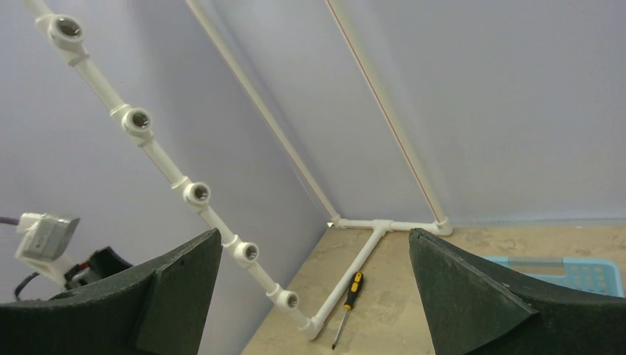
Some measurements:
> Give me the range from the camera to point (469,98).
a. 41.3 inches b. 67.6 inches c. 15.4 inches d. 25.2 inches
d.
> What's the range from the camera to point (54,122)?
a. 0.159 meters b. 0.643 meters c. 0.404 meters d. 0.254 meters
b.
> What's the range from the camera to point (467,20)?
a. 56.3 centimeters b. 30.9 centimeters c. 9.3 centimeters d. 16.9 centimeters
a.
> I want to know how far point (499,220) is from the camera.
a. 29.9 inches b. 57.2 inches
a.
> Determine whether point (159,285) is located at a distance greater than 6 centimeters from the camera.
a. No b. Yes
b.
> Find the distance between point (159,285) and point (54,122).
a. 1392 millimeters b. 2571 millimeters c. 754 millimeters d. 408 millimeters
c.
